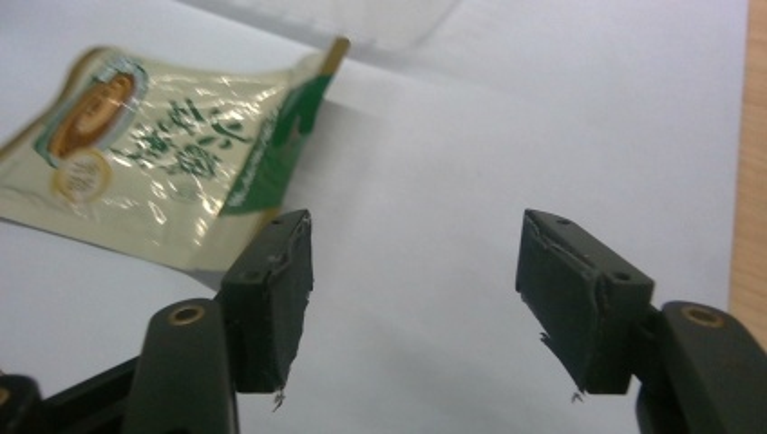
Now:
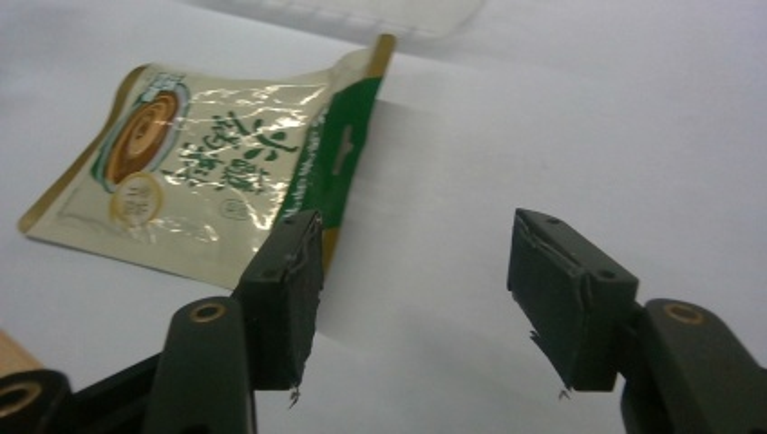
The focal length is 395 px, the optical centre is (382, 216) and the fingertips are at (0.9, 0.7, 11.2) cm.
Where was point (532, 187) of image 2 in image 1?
[469, 192]
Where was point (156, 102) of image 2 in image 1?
[112, 83]
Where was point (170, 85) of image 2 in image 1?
[129, 68]
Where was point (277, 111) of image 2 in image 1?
[234, 102]
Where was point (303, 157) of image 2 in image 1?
[256, 148]
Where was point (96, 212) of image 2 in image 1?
[37, 185]
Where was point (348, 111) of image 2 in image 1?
[299, 107]
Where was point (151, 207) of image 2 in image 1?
[96, 184]
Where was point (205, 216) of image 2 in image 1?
[153, 196]
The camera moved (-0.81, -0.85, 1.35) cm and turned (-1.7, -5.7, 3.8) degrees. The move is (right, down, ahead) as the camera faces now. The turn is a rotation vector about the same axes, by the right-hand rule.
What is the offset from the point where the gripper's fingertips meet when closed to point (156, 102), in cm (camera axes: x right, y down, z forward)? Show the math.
Match in image 1: (112, 83)
Lens distortion: small
With the camera's turn undone = (112, 83) rotated by (1.7, 5.7, -3.8) degrees = (156, 94)
Parallax in y = 94 − 102 = -8 px, too small to triangulate
Depth by eye ≈ 21.5 cm
Right of the camera = (x − centre x) × depth ÷ focal length = (156 − 382) × 21.5 ÷ 395 = -12.3 cm
Down from the camera = (y − centre y) × depth ÷ focal length = (102 − 216) × 21.5 ÷ 395 = -6.2 cm
Offset = (right, down, depth) − fingertips = (-12.3, -6.2, 21.5) − (0.9, 0.7, 11.2) = (-13.2, -6.9, 10.3) cm
Between the fingers? no
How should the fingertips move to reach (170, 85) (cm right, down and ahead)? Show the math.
Match in image 1: (129, 68)
Lens distortion: small
With the camera's turn undone = (129, 68) rotated by (1.7, 5.7, -3.8) degrees = (170, 78)
Parallax in y = 78 − 85 = -7 px, too small to triangulate
Depth by eye ≈ 22.0 cm
Right of the camera = (x − centre x) × depth ÷ focal length = (170 − 382) × 22.0 ÷ 395 = -11.8 cm
Down from the camera = (y − centre y) × depth ÷ focal length = (85 − 216) × 22.0 ÷ 395 = -7.3 cm
Offset = (right, down, depth) − fingertips = (-11.8, -7.3, 22.0) − (0.9, 0.7, 11.2) = (-12.7, -8.0, 10.8) cm
Between the fingers? no
